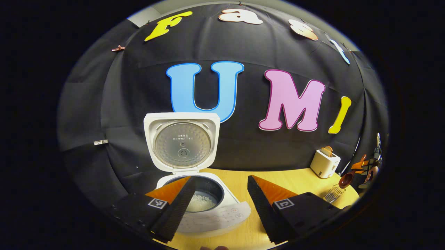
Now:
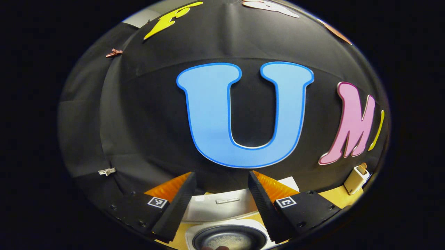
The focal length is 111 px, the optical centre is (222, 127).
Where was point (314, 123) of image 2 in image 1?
[246, 95]
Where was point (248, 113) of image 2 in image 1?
[203, 89]
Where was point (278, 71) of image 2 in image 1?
[221, 66]
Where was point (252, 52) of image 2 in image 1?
[209, 56]
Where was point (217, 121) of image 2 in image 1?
[186, 94]
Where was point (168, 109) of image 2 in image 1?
[159, 89]
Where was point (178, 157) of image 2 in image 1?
hidden
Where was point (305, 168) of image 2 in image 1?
[250, 130]
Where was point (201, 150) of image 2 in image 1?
hidden
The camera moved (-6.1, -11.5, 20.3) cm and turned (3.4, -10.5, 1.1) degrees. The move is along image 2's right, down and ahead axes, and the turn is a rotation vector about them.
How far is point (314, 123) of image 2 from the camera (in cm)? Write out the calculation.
In image 1: (246, 95)
Lens distortion: too large to triangulate
Estimated depth ~ 21.3 cm
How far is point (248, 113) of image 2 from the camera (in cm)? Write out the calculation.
In image 1: (203, 89)
Lens distortion: too large to triangulate
Estimated depth ~ 24.9 cm
